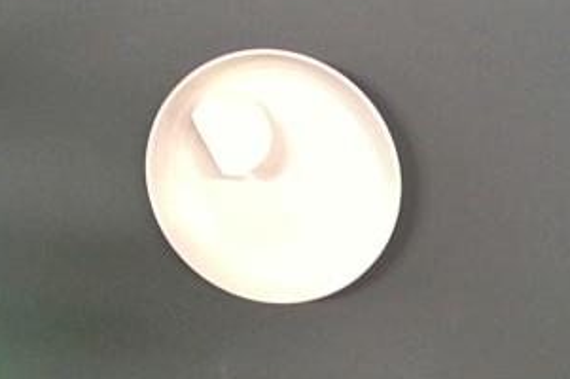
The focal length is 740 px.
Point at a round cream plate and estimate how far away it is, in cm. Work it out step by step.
Location: (273, 179)
Endpoints: (146, 176), (400, 176)
Size in the image = 400 - 146 = 254 px
True size ≈ 20.0 cm
Depth = focal length * true size / size in the image = 740 * 20.0 / 254 = 58.3 cm
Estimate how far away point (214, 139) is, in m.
0.529
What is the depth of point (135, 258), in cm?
61.1
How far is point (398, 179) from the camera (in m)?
0.529
